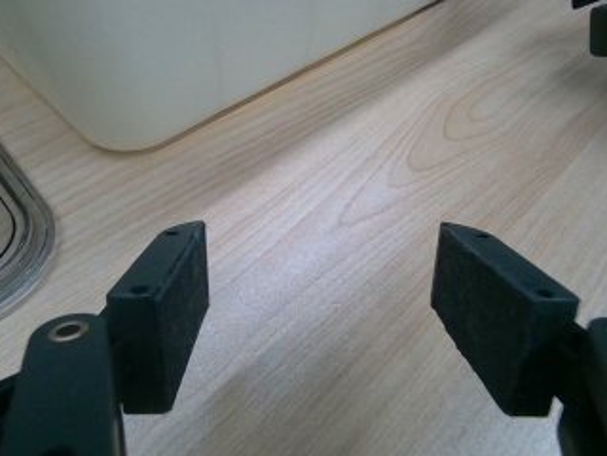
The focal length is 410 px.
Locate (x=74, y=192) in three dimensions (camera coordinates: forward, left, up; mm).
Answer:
(159, 91, 14)

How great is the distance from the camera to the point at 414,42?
25.1 centimetres

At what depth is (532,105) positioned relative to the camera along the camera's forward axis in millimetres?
216

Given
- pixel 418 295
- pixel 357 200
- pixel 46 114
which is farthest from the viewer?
pixel 46 114

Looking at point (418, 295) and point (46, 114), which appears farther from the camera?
point (46, 114)

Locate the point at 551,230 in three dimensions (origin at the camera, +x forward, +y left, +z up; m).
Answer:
(0.163, -0.095, -0.001)

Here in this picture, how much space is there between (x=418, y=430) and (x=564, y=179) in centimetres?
13.0

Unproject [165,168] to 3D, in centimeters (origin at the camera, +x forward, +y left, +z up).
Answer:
(17.1, 5.8, 2.5)

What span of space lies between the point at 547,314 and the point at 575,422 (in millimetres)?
16

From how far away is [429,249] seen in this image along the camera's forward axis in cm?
15.3

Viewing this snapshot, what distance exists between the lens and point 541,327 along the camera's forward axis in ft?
0.223

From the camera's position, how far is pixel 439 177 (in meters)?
0.178

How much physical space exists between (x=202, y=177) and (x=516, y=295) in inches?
5.10

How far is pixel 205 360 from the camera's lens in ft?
0.398

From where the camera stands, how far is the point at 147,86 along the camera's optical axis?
0.152 meters

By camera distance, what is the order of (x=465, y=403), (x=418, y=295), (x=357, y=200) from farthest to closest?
(x=357, y=200), (x=418, y=295), (x=465, y=403)

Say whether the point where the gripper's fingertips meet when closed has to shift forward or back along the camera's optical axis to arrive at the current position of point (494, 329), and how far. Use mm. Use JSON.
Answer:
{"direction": "back", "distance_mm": 36}

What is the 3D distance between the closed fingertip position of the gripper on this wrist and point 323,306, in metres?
0.028

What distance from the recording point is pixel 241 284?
0.455 feet

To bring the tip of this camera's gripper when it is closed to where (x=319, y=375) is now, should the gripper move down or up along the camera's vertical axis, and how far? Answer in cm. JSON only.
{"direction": "down", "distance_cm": 3.6}

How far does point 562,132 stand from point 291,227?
14.5 cm

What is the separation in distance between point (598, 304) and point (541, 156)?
2.96 inches

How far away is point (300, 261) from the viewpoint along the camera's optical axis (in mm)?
146

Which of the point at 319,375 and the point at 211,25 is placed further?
the point at 211,25

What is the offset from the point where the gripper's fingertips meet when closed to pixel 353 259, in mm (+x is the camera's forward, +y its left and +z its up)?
(34, -14, -4)

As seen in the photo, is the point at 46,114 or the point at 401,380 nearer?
the point at 401,380

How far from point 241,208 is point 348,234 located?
0.138 ft
